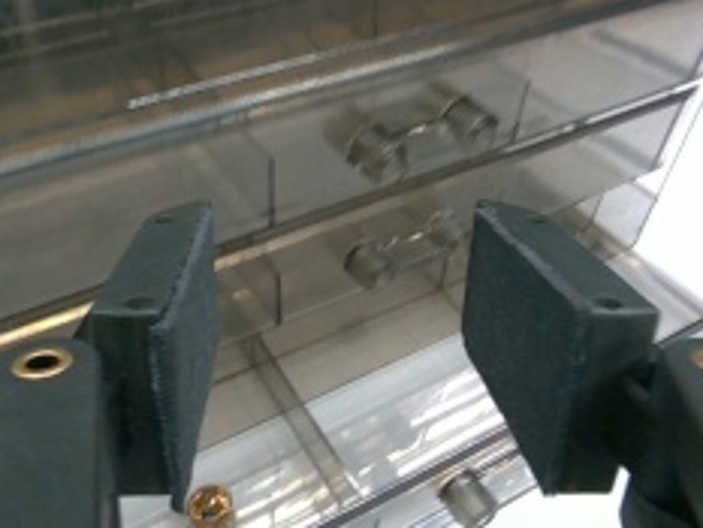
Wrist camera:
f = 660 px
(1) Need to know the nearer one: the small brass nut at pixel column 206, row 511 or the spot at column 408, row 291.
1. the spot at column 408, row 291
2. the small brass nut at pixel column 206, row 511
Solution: 2
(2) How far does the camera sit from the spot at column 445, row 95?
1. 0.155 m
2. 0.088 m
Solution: 1
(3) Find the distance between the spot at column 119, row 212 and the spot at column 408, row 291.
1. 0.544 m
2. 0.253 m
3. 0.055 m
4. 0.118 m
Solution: 4
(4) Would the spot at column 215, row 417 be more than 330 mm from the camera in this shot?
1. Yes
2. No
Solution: 2
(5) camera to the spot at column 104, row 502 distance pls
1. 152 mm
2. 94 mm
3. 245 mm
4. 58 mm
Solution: 4
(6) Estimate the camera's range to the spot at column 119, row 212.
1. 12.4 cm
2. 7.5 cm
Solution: 1
